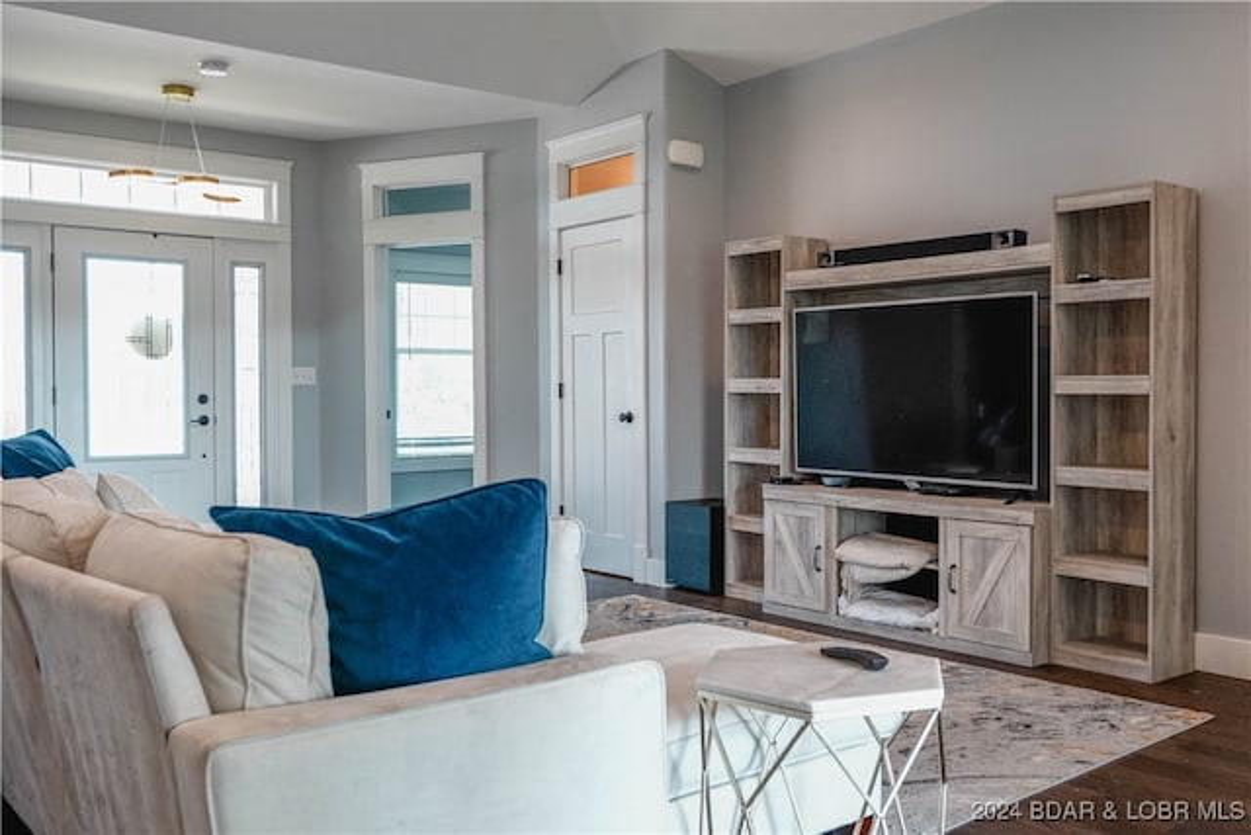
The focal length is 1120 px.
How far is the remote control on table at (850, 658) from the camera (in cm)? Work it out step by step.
Opposite edges: (821, 647), (887, 666)
Actual size ≈ 13.2 cm
Size in pixels = √((887 - 821)² + (666 - 647)²) = 69 px
Distance = focal length × actual size / size in pixels = 1120 × 13.2 / 69 = 214.3 cm
